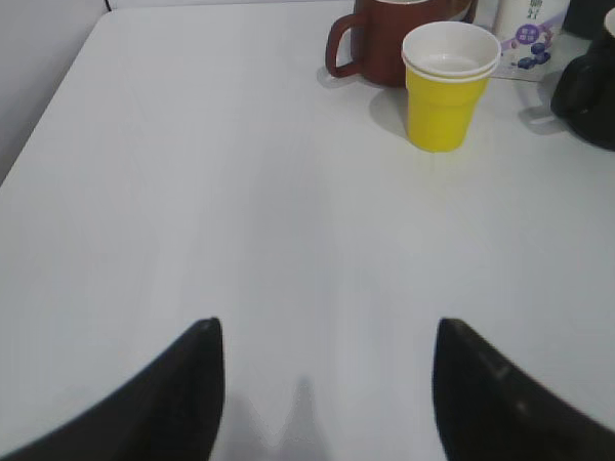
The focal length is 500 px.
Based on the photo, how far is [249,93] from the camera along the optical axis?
0.48m

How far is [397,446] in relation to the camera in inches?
10.61

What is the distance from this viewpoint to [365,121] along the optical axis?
1.469 feet

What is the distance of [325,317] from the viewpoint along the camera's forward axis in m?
0.32

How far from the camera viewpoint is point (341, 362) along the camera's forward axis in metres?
0.30

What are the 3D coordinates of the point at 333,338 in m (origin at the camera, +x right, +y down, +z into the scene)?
(0.016, 0.067, 0.312)

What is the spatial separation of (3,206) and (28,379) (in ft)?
0.53

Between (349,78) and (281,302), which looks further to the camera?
(349,78)

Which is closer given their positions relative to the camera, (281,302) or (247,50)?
(281,302)

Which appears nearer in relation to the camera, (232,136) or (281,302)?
(281,302)

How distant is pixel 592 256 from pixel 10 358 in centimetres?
37.9

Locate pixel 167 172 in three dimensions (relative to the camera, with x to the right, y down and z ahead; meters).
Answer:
(-0.115, -0.048, 0.418)

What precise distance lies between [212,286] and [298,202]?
9.5 cm

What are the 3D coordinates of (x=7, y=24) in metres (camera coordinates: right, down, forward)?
(-0.273, -0.188, 0.463)

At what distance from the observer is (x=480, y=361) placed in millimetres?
94

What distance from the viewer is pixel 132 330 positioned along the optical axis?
1.062ft

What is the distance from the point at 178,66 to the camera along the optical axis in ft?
1.72

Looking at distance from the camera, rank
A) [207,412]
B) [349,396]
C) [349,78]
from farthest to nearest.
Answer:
[349,78] → [349,396] → [207,412]

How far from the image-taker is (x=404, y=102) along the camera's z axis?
462 millimetres

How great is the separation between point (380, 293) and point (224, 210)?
0.14 metres

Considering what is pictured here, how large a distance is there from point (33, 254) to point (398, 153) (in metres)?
0.29

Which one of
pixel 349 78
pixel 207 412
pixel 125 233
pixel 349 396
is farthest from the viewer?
pixel 349 78

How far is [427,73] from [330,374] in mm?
219
